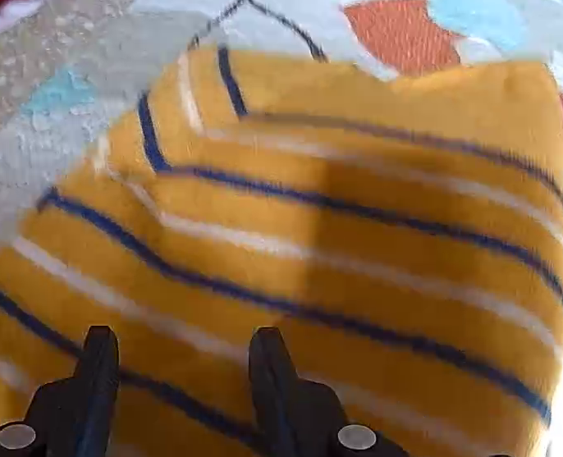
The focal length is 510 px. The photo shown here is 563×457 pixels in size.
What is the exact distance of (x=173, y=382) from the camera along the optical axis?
0.437ft

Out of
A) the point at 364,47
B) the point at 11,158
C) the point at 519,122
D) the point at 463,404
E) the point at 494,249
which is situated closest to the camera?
the point at 463,404

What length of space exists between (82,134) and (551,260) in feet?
0.830

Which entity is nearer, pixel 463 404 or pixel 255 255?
pixel 463 404

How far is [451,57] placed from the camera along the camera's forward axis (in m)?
0.331

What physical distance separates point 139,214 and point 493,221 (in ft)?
0.390

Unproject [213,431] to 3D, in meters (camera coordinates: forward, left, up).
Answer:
(0.124, 0.016, -0.053)

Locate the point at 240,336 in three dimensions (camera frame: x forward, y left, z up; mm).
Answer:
(143, 11, -31)

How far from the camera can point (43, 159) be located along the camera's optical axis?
26.5 cm

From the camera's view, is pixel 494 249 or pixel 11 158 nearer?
pixel 494 249

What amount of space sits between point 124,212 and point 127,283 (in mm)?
26

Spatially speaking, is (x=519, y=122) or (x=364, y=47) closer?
(x=519, y=122)

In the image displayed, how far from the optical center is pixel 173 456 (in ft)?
0.394

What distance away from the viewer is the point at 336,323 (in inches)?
5.75

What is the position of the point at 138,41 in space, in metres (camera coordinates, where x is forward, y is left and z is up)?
(0.345, 0.103, 0.139)

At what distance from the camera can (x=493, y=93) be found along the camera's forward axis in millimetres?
226

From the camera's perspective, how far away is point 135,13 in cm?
37.1

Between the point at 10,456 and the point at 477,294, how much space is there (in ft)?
0.423

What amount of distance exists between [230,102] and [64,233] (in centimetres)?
8.9

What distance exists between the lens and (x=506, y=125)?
19.3 centimetres

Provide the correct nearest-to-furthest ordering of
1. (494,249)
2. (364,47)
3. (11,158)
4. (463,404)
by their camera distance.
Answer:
1. (463,404)
2. (494,249)
3. (11,158)
4. (364,47)

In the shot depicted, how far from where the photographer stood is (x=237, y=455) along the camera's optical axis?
119mm

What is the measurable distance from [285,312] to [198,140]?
7.7 cm
